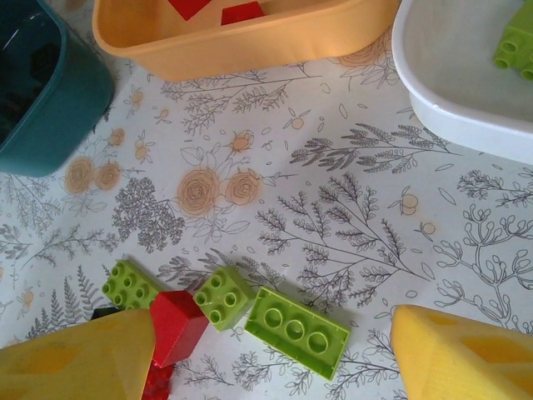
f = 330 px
Q1. The arm must reach the red brick near 176,325, starting from the oblong lime brick near 296,331; which direction across the image is that, right or left?
A1. left

Q2. As the camera sees it, on which side, left or right, is the red brick near 176,325 free to be touched without a sideways swipe also catching the oblong lime brick near 296,331?
A2. left

